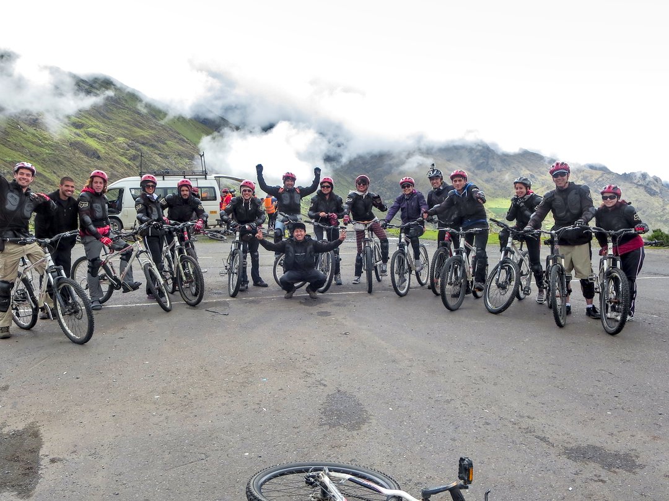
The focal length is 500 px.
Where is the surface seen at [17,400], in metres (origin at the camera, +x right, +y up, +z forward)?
(-2.96, -1.40, 4.70)

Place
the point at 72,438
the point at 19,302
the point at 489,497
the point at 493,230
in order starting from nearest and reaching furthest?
the point at 489,497, the point at 72,438, the point at 19,302, the point at 493,230

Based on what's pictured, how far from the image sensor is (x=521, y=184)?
861cm

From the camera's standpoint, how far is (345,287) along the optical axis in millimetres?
10297

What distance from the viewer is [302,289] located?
10.0m

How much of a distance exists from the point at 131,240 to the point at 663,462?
7.70 m

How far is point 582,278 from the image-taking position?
759cm

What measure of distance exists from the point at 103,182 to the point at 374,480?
7047 mm

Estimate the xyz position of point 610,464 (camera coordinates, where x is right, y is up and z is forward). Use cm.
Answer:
(194, -151, 355)

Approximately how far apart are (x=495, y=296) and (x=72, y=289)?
6080mm

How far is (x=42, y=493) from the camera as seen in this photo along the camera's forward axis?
3234mm

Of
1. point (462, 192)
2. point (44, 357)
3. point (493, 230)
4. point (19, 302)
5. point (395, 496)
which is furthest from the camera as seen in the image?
point (493, 230)

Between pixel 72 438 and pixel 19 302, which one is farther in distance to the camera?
pixel 19 302

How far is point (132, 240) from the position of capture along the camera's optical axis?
8.43 meters

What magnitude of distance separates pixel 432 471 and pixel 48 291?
18.1 ft

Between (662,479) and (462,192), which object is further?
(462,192)

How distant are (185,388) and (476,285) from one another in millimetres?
5582

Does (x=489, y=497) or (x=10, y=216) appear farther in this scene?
(x=10, y=216)

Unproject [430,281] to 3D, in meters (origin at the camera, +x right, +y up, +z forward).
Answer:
(1.78, -0.57, 9.36)

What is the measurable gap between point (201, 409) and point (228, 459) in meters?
0.96

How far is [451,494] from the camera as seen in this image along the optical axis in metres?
2.32

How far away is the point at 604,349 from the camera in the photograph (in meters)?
6.12

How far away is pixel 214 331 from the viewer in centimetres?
695
